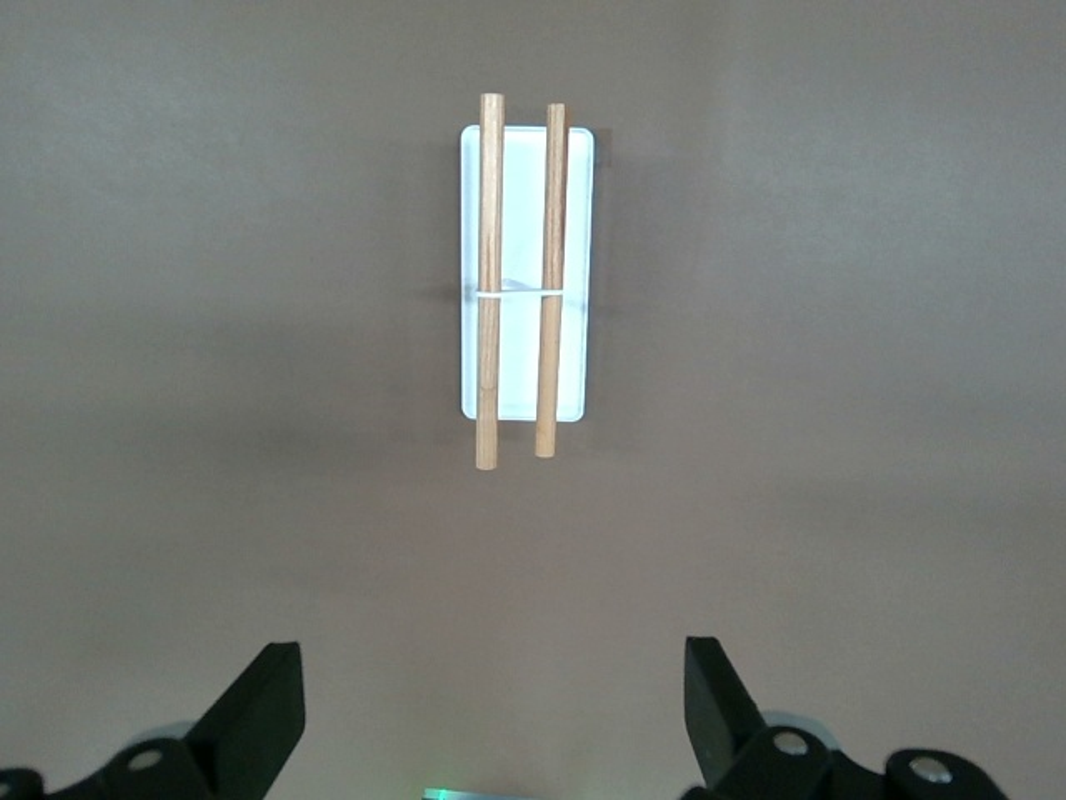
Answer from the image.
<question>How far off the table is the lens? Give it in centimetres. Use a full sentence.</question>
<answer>The camera is 54.9 centimetres above the table.</answer>
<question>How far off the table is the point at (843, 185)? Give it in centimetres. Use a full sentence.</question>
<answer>Measured up from the table, the point at (843, 185) is at 0.0 centimetres.</answer>
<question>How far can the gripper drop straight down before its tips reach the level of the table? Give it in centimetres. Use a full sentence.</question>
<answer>The tool tip's height over the table is 40.4 centimetres.</answer>
